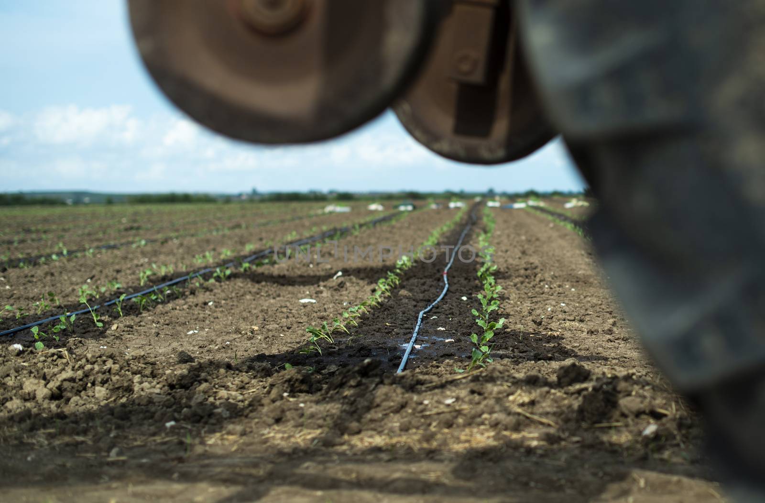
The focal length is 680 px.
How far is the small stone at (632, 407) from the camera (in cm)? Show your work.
Edge pixels: (618, 406), (646, 406)
True span ≈ 13.2 cm
Span in pixels = 646 − 618 = 28 px
Distance = focal length × true span ÷ span in pixels = 680 × 13.2 ÷ 28 = 320.6 cm
